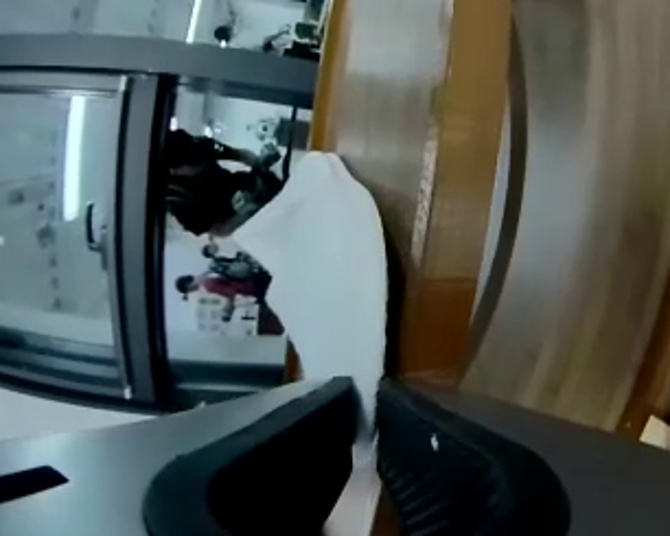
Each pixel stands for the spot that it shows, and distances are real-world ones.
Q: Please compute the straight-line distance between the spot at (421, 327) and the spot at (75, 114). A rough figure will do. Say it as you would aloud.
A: nine hundred forty-five millimetres
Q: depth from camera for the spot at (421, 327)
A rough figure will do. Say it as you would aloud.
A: one hundred thirteen millimetres
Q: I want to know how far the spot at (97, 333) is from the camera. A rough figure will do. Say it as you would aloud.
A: eight hundred fifty-three millimetres
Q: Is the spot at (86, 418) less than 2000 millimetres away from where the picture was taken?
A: yep
